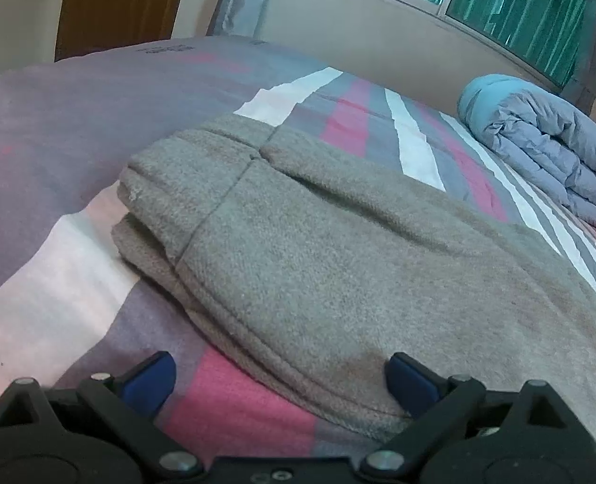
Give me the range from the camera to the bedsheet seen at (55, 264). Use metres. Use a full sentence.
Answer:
The bedsheet seen at (55, 264) lies at roughly 0.13 metres from the camera.
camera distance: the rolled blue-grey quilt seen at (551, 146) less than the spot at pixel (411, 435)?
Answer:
no
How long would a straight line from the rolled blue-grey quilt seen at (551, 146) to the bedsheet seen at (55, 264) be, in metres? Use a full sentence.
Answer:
The direct distance between the rolled blue-grey quilt seen at (551, 146) and the bedsheet seen at (55, 264) works out to 0.99 metres.
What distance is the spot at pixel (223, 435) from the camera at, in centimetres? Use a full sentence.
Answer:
Seen from the camera, the spot at pixel (223, 435) lies at a depth of 10 centimetres.
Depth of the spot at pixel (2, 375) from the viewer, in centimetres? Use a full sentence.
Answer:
The z-distance from the camera to the spot at pixel (2, 375) is 8 centimetres.
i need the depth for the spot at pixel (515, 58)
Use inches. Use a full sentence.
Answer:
Along the camera's viewing axis, the spot at pixel (515, 58) is 51 inches out.
